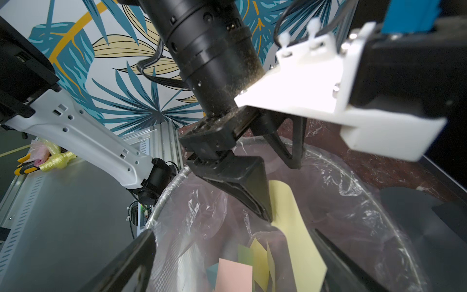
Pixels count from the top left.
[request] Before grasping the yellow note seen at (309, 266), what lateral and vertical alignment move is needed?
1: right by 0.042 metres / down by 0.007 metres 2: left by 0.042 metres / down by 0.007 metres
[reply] 1: right by 0.042 metres / down by 0.007 metres
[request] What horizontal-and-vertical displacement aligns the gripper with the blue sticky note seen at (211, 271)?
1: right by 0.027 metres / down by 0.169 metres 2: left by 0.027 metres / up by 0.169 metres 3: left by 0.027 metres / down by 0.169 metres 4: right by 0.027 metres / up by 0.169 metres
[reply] 3: left by 0.027 metres / down by 0.169 metres
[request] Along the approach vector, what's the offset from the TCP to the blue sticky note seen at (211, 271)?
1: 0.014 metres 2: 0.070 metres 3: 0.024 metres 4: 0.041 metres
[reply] 2: 0.070 metres
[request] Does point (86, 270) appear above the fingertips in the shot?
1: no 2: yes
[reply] 1: no
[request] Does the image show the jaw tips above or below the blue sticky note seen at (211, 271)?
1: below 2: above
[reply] 2: above
